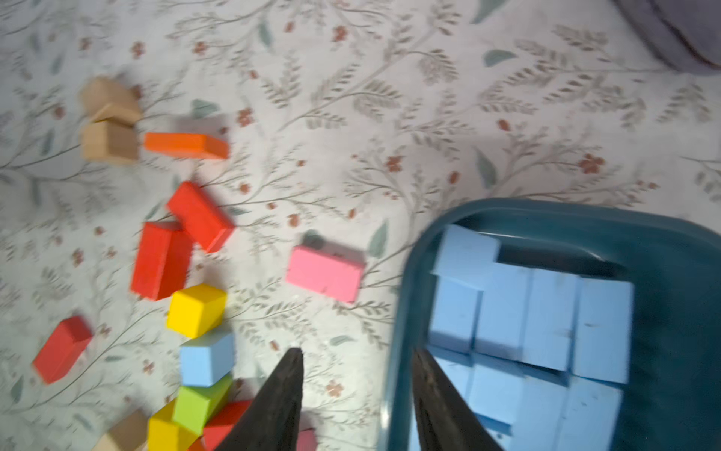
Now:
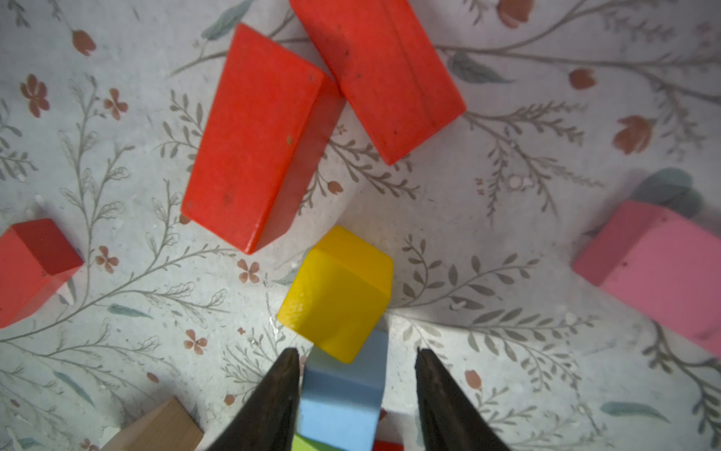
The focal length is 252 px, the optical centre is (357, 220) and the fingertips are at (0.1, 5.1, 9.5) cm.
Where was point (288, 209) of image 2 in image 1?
[174, 279]
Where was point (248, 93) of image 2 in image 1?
[148, 242]
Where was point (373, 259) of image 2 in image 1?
[211, 292]
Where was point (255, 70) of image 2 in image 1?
[150, 234]
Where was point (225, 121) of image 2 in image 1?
[143, 253]
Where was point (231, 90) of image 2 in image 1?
[143, 243]
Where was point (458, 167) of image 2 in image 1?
[241, 246]
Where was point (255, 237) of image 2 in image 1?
[157, 293]
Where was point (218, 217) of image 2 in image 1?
[143, 289]
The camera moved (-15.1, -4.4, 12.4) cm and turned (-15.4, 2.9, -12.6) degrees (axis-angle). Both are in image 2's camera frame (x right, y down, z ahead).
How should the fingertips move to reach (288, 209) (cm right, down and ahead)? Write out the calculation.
In image 1: (174, 279)
Lens distortion: small
Corrected for the turn = (174, 279) rotated by (15.4, -2.9, 12.6) degrees = (153, 168)
Parallax in x = 153 - 288 = -135 px
Pixels from centre = 153 - 357 = -204 px
Depth = (focal length * move right - pixels from centre * move ahead) / parallax = (252 * (-15.1) - (-204) * 12.4) / (-135) = (-3805.2 - (-2529.6)) / (-135) = -1275.6 / (-135) = 9.4 cm
Right of the camera = (x - centre x) * depth / focal length = (288 - 357) * 9.4 / 252 = -2.6 cm
Down from the camera = (y - centre y) * depth / focal length = (209 - 220) * 9.4 / 252 = -0.4 cm
From the fingertips = (right, down, depth) - fingertips = (-2.6, -0.4, 9.4) - (0.1, 5.1, 9.5) = (-2.7, -5.5, -0.1) cm
Between the fingers? no
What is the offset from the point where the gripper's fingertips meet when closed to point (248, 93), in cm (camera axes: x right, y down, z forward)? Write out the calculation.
In image 1: (148, 242)
Lens distortion: small
Corrected for the turn = (148, 242) rotated by (15.4, -2.9, 12.6) degrees = (125, 121)
Parallax in x = 125 - 248 = -123 px
Pixels from centre = 125 - 357 = -232 px
Depth = (focal length * move right - pixels from centre * move ahead) / parallax = (252 * (-15.1) - (-232) * 12.4) / (-123) = (-3805.2 - (-2876.8)) / (-123) = -928.4 / (-123) = 7.5 cm
Right of the camera: about -3.3 cm
Down from the camera: about -3.6 cm
From the fingertips = (right, down, depth) - fingertips = (-3.3, -3.6, 7.5) - (0.1, 5.1, 9.5) = (-3.4, -8.7, -2.0) cm
Between the fingers? no
